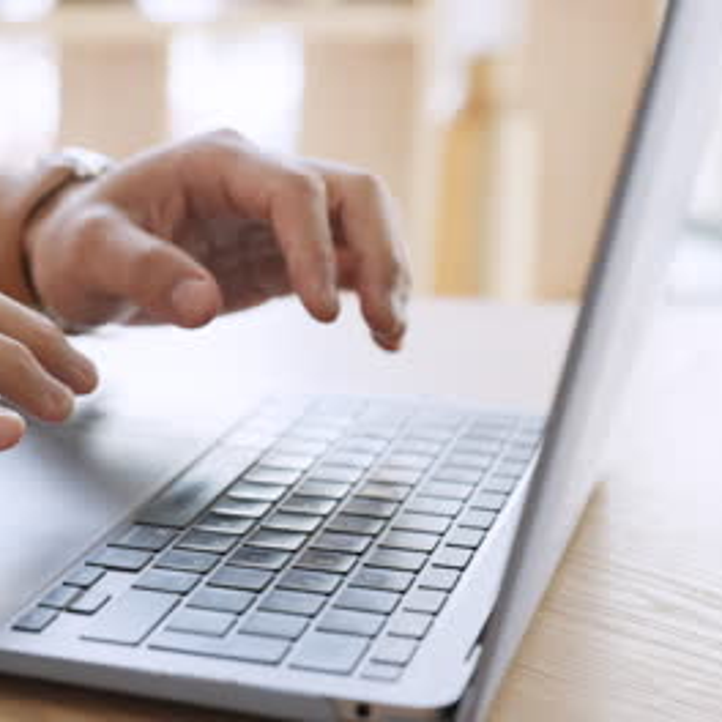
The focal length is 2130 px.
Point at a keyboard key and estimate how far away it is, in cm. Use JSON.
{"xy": [225, 646], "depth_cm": 59.2}
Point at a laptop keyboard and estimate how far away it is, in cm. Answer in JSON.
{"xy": [304, 537], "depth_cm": 68.1}
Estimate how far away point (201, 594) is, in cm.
62.7
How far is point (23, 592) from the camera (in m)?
0.632
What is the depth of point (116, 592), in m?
0.630
